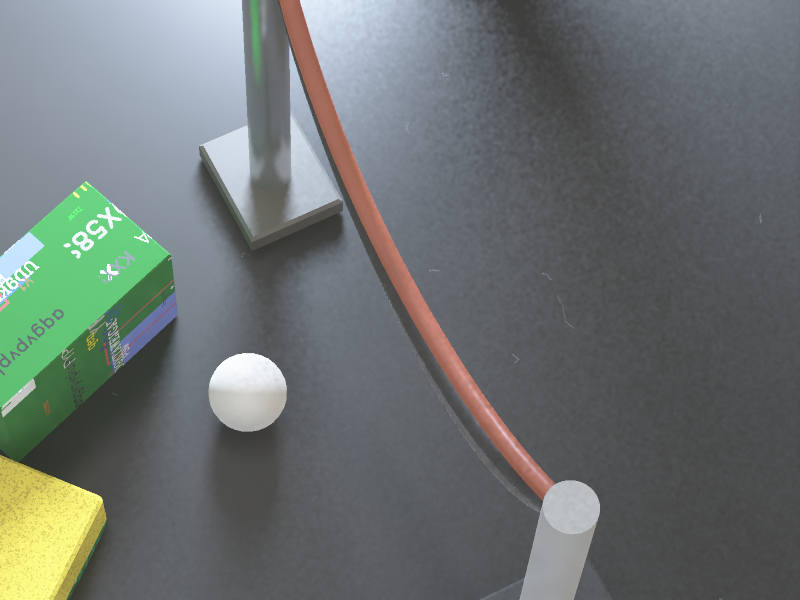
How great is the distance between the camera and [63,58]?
1.455 metres

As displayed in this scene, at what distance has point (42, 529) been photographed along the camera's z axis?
1291 millimetres

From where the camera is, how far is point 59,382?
1313 mm

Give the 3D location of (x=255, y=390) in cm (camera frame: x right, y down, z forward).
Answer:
(-7.8, 4.9, 132.3)

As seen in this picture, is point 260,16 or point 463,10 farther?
point 463,10

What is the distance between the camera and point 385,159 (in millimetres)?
1433

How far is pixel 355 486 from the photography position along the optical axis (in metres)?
1.345

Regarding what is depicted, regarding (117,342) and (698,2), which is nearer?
(117,342)

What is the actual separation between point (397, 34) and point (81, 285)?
0.278 metres

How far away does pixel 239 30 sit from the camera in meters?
1.468

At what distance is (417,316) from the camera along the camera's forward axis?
121.5cm

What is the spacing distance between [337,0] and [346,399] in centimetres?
26.1

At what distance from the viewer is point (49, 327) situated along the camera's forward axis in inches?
51.01

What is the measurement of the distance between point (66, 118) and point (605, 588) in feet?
1.378

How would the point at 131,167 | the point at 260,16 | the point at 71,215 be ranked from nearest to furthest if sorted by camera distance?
the point at 260,16
the point at 71,215
the point at 131,167

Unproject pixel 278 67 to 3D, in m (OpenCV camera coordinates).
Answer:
(-0.063, -0.121, 1.286)

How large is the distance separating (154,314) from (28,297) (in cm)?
8.2
